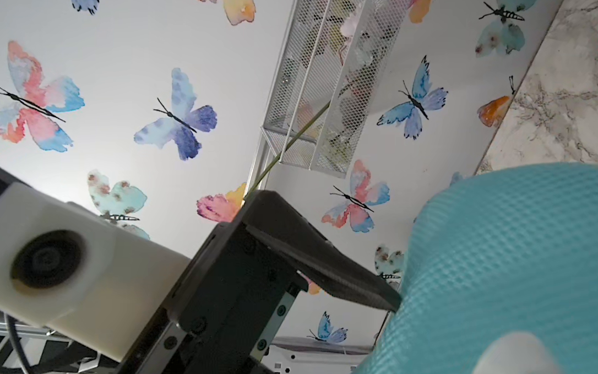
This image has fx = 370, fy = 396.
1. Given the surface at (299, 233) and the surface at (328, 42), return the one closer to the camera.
Of the surface at (299, 233) and the surface at (328, 42), the one in front from the camera's view is the surface at (299, 233).
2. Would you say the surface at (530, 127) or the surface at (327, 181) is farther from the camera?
Of the surface at (530, 127) and the surface at (327, 181), the more remote from the camera is the surface at (327, 181).
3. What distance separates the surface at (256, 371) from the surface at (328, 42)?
A straight line from the surface at (256, 371) to the surface at (328, 42) would be 46 cm long.
